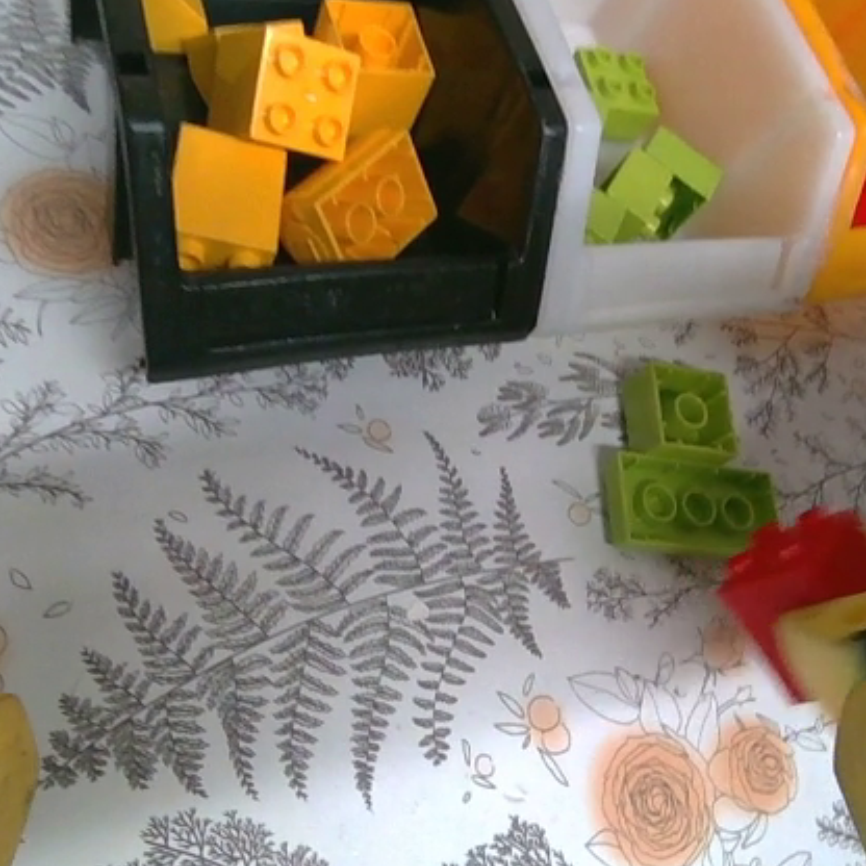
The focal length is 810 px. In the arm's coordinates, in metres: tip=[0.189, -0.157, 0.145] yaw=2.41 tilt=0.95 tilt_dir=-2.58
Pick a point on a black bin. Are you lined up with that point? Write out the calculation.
Black bin: pixel (465, 286)
Where the gripper would land if lowered vertically: (247, 773)
Gap right in the image ≈ 0.046 m
Gap up in the image ≈ 0.133 m
Image right, in the arm's axes = (cos(yaw), sin(yaw)) = (cos(2.41), sin(2.41)) = (-0.744, 0.668)
Image up, in the arm's axes = (-sin(yaw), cos(yaw)) = (-0.668, -0.744)
Move = gap right · image right + gap up · image up = 0.046 · (-0.744, 0.668) + 0.133 · (-0.668, -0.744) = (-0.123, -0.068) m
Target = tip + move = (0.189, -0.157) + (-0.123, -0.068) = (0.066, -0.225) m
Distance to move = √((-0.123)² + (-0.068)²) = 0.141 m
Lined up (within 0.02 m)? 0.141 ≥ 0.02, so no
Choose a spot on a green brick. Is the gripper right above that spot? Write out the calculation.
Green brick: pixel (617, 82)
Where the gripper would land if lowered vertically: (247, 773)
Gap right in the image ≈ 0.125 m
Gap up in the image ≈ 0.261 m
Image right, in the arm's axes = (cos(yaw), sin(yaw)) = (cos(2.41), sin(2.41)) = (-0.744, 0.668)
Image up, in the arm's axes = (-sin(yaw), cos(yaw)) = (-0.668, -0.744)
Move = gap right · image right + gap up · image up = 0.125 · (-0.744, 0.668) + 0.261 · (-0.668, -0.744) = (-0.267, -0.111) m
Target = tip + move = (0.189, -0.157) + (-0.267, -0.111) = (-0.078, -0.268) m
Distance to move = √((-0.267)² + (-0.111)²) = 0.289 m
Lined up (within 0.02 m)? 0.289 ≥ 0.02, so no
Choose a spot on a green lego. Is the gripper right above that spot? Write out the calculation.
Green lego: pixel (673, 404)
Where the gripper would land if lowered vertically: (247, 773)
Gap right in the image ≈ 0.132 m
Gap up in the image ≈ 0.118 m
Image right, in the arm's axes = (cos(yaw), sin(yaw)) = (cos(2.41), sin(2.41)) = (-0.744, 0.668)
Image up, in the arm's axes = (-sin(yaw), cos(yaw)) = (-0.668, -0.744)
Move = gap right · image right + gap up · image up = 0.132 · (-0.744, 0.668) + 0.118 · (-0.668, -0.744) = (-0.177, 0.000) m
Target = tip + move = (0.189, -0.157) + (-0.177, 0.000) = (0.012, -0.157) m
Distance to move = √((-0.177)² + 0.000²) = 0.177 m
Lined up (within 0.02 m)? 0.177 ≥ 0.02, so no
